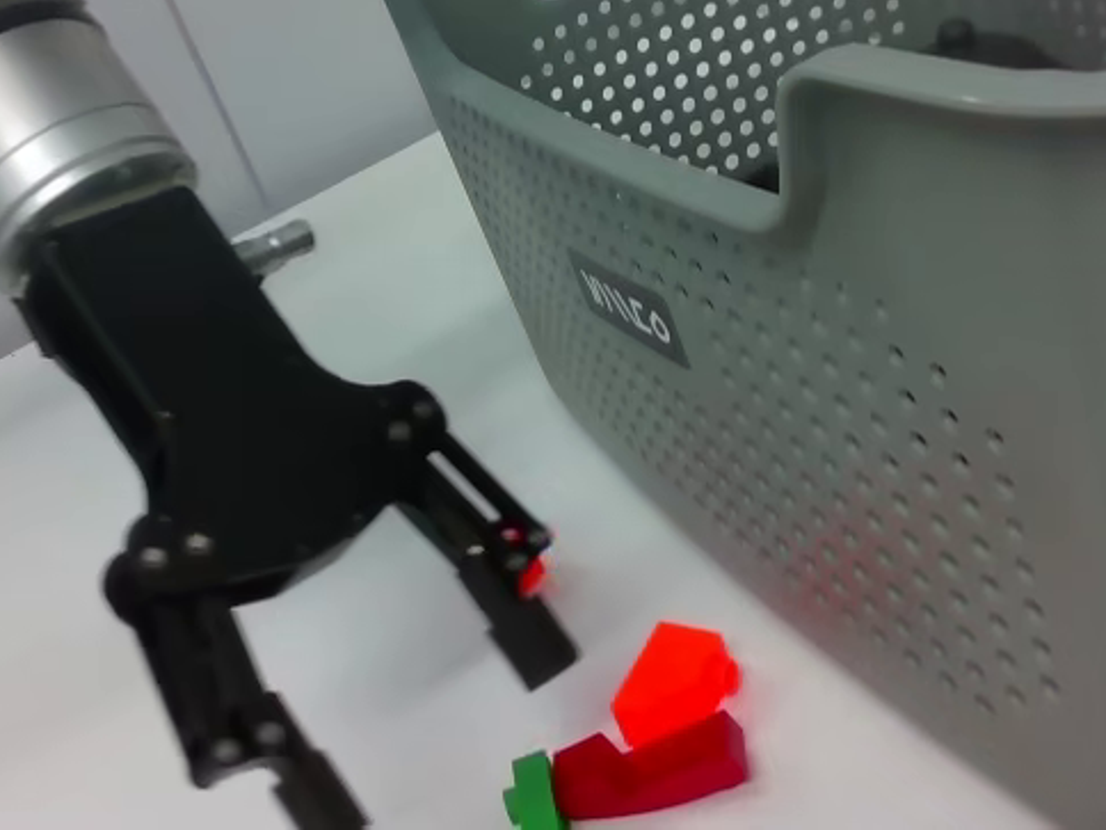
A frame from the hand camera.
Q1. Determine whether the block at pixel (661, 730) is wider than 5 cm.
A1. No

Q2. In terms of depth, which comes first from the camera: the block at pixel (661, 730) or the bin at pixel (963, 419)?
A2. bin

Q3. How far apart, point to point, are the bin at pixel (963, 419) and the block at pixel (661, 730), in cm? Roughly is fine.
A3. 15

